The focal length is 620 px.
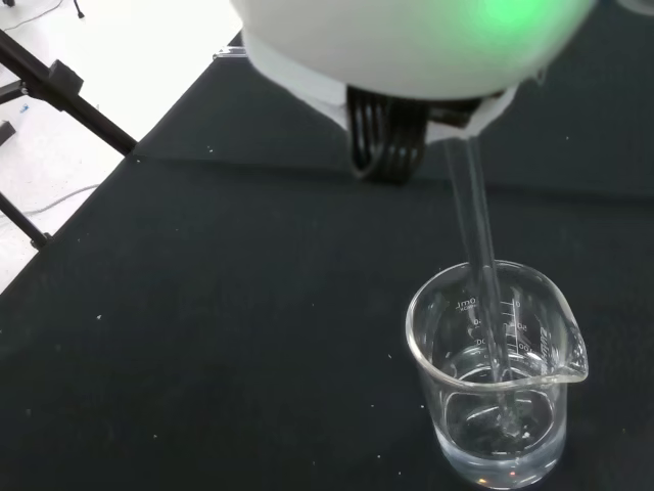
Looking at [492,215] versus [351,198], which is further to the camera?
[351,198]

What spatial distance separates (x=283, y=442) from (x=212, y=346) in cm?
9.4

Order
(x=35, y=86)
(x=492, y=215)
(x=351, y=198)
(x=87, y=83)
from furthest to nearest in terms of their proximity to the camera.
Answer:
(x=87, y=83) → (x=35, y=86) → (x=351, y=198) → (x=492, y=215)

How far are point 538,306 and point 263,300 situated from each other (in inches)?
8.38

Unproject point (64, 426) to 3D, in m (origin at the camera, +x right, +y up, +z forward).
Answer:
(-0.171, -0.116, 0.407)

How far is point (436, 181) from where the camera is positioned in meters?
0.482

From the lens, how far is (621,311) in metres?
0.367

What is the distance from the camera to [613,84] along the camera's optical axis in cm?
51.2

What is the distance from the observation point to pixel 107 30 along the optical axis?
2848 mm

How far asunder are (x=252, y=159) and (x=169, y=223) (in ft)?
0.315

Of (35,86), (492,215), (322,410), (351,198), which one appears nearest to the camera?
(322,410)

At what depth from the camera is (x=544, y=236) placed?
42.0 cm

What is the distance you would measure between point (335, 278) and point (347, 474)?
14.2cm

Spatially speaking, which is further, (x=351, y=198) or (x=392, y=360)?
(x=351, y=198)

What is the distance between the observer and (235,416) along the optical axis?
0.381 meters

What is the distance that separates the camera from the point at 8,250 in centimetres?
184.8

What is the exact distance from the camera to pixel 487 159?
0.486 meters

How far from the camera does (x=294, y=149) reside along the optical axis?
557 millimetres

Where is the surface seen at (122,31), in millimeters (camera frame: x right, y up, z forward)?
(-923, 958, 2800)

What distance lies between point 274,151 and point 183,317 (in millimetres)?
186

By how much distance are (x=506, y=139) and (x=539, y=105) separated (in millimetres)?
48

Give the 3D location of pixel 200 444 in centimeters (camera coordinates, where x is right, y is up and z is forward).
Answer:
(-7.7, -11.8, 37.3)

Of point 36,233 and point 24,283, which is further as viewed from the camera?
point 36,233
